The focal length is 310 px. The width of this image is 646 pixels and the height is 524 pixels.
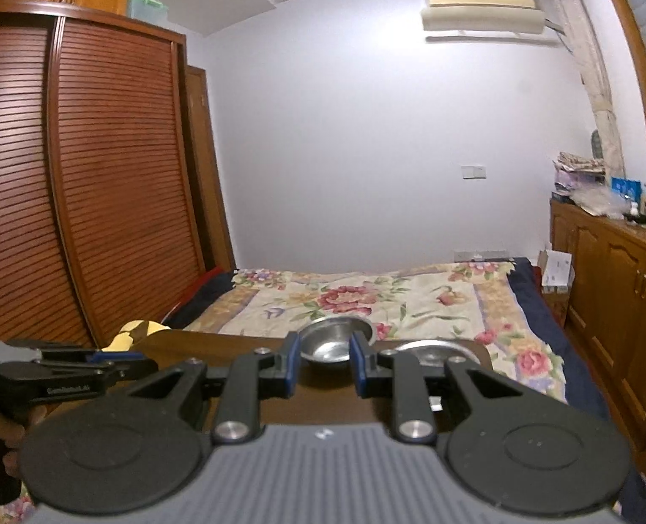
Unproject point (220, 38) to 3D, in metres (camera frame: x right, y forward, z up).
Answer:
(-0.889, 2.090, 1.937)

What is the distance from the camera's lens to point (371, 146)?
2077mm

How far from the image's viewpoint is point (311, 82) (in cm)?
203.4

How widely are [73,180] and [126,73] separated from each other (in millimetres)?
538

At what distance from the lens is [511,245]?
1993mm

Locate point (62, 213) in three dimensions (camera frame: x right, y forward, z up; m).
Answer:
(-0.864, 0.763, 0.162)

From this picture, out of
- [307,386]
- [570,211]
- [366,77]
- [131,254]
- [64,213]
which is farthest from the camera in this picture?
[366,77]

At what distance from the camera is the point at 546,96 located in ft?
5.121

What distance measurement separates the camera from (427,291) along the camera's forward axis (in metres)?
1.278

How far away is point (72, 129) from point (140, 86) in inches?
16.55

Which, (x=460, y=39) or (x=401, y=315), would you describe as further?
(x=460, y=39)

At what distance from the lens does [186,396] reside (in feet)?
0.221

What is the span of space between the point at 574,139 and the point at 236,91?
2.638 metres

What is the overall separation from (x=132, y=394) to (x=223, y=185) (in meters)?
2.652

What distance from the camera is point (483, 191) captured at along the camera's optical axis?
1.946 metres

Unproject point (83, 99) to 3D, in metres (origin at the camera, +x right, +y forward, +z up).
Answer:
(-0.883, 0.780, 0.600)

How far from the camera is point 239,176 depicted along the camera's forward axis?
243.2cm

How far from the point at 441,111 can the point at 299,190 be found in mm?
1194

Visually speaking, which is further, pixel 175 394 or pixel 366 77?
pixel 366 77

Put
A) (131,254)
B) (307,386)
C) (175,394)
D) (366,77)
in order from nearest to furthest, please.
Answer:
(175,394), (307,386), (131,254), (366,77)

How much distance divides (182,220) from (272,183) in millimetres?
1101

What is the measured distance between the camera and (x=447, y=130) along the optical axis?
6.206 ft

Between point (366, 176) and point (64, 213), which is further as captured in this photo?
point (366, 176)
